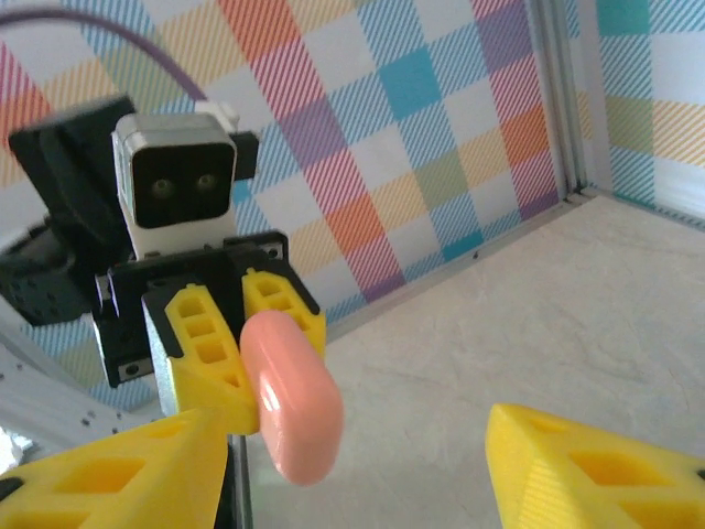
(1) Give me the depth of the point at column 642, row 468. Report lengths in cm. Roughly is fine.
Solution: 7 cm
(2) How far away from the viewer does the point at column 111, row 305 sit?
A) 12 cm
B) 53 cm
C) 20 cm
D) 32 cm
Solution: C) 20 cm
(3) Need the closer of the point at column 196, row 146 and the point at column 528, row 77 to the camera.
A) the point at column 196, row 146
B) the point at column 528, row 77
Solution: A) the point at column 196, row 146
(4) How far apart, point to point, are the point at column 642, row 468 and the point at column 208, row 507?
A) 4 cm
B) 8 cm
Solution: B) 8 cm
